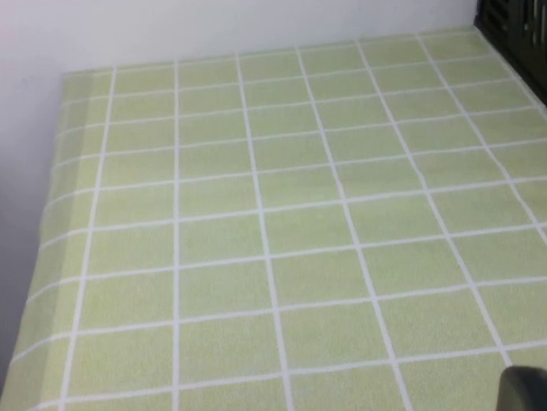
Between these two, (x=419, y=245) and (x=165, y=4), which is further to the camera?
(x=165, y=4)

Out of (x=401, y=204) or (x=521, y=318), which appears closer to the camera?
(x=521, y=318)

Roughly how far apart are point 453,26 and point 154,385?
1.388 ft

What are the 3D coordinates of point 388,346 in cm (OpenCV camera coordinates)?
(5.3, 6.4, 32.2)

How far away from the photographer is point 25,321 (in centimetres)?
36.3

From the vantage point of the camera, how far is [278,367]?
316 mm

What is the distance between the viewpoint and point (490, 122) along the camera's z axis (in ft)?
1.562

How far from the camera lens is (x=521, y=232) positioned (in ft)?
1.251

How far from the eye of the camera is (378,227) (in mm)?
393

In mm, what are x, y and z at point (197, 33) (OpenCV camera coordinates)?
(-61, -138, 579)

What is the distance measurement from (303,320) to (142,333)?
7.7 centimetres

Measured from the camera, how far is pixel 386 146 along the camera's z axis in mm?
461

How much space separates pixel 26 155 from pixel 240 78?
0.204 m

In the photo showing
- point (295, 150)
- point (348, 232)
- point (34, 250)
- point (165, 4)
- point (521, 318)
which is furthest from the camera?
point (34, 250)

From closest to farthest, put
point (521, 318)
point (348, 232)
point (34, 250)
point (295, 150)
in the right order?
1. point (521, 318)
2. point (348, 232)
3. point (295, 150)
4. point (34, 250)

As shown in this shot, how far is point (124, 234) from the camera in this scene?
15.88 inches

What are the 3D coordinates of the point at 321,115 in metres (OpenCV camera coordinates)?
(0.033, -0.063, 0.500)

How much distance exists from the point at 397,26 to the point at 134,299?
356mm

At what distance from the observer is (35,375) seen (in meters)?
0.324

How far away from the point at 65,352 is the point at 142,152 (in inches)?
6.96

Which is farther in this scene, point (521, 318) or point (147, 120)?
point (147, 120)

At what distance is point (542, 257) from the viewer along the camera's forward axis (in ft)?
1.194

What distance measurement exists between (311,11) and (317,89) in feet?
0.281
